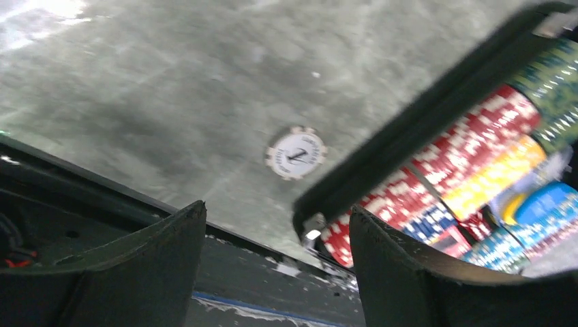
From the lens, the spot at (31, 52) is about 0.11 m away.
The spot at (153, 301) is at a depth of 0.09 m.
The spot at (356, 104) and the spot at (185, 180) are 0.11 m apart.
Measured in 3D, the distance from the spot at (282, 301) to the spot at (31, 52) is 0.28 m.
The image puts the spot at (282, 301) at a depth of 0.30 m.
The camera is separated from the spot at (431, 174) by 0.17 m.
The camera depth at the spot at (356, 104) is 0.18 m.
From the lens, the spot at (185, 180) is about 0.18 m away.
